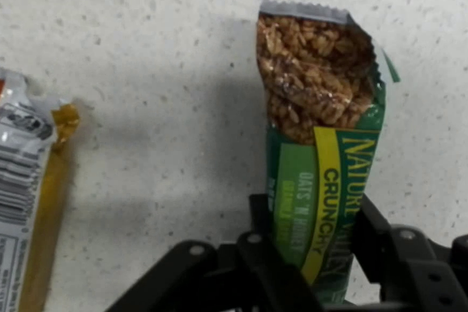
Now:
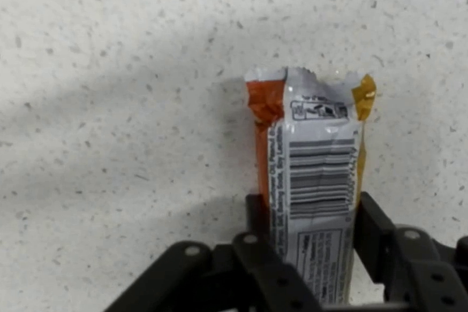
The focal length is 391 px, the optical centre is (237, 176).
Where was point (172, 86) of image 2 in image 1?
out of view
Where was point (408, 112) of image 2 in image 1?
[124, 149]
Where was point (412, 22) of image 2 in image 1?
[131, 69]
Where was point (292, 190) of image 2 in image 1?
out of view
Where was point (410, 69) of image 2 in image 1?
[128, 110]
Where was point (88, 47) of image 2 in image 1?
out of view
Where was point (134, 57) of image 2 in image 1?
out of view
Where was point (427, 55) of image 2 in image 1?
[143, 103]
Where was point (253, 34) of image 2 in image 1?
out of view
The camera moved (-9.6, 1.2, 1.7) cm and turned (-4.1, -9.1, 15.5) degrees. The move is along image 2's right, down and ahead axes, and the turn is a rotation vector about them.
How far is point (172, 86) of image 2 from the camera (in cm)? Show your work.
In image 1: out of view, so can't triangulate
Depth ~ 15.9 cm
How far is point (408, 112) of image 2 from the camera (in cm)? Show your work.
In image 1: (124, 149)
Lens distortion: small
Without the rotation = (124, 149) rotated by (4.1, 9.1, -15.5) degrees = (181, 145)
Parallax in x = 181 - 408 = -227 px
Pixels from centre = 181 - 237 = -56 px
Depth = (focal length * move right - pixels from centre * move ahead) / parallax = (391 * (-9.6) - (-56) * 1.7) / (-227) = (-3753.6 - (-95.2)) / (-227) = -3658.4 / (-227) = 16.1 cm
